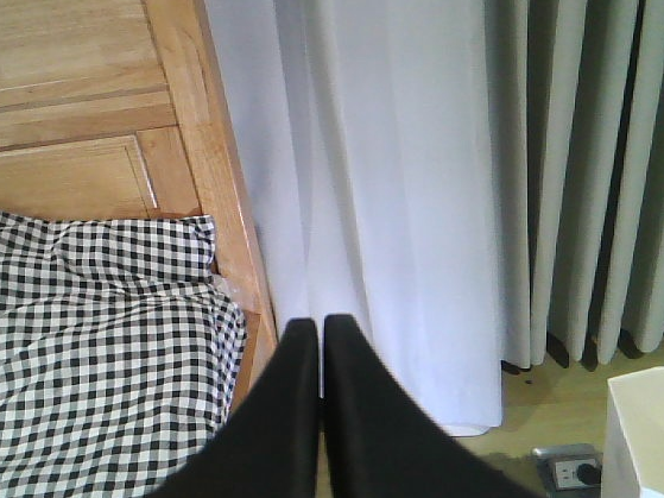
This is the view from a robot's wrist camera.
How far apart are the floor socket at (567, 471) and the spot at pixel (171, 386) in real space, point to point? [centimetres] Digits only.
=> 79.6
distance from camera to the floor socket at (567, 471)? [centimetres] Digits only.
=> 114.1
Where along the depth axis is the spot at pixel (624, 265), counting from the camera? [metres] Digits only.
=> 1.190
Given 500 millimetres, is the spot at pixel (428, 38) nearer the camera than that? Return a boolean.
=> False
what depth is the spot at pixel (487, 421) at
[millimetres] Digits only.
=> 1192
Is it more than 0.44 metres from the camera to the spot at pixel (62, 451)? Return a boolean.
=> True
